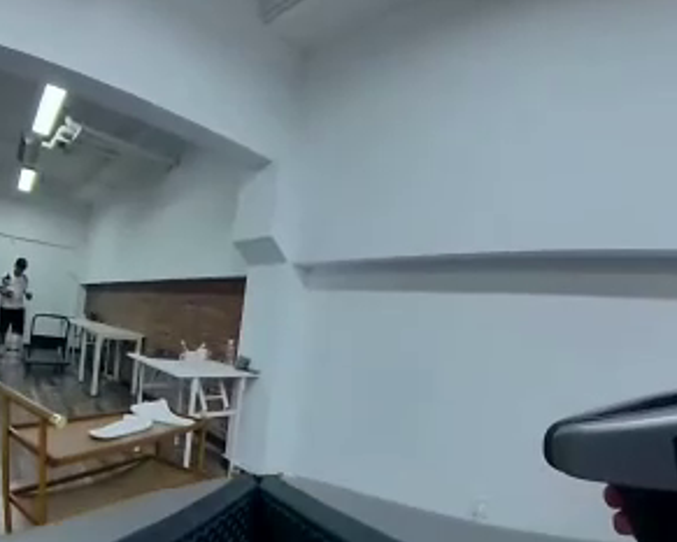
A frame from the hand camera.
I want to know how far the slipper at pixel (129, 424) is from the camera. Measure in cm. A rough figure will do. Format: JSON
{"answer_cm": 94}
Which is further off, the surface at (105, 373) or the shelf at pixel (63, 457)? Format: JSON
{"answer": "surface at (105, 373)"}
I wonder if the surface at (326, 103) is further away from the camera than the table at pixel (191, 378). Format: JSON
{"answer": true}
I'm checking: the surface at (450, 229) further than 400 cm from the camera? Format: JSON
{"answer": false}
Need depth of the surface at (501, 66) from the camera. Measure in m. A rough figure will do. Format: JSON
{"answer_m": 1.61}
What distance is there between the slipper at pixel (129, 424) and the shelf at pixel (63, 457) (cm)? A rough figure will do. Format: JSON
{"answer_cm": 35}
